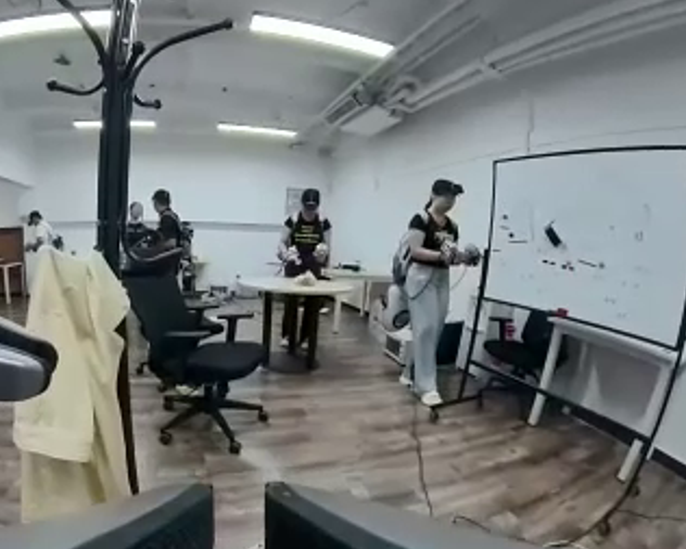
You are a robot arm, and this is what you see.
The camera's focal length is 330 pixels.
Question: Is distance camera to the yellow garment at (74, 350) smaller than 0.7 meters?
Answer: yes

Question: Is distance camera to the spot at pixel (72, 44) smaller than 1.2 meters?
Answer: no

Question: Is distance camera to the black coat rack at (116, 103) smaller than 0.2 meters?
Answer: no

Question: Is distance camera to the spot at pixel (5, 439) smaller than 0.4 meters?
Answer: no

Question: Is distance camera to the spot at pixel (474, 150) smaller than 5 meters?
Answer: yes

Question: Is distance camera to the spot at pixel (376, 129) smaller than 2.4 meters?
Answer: no

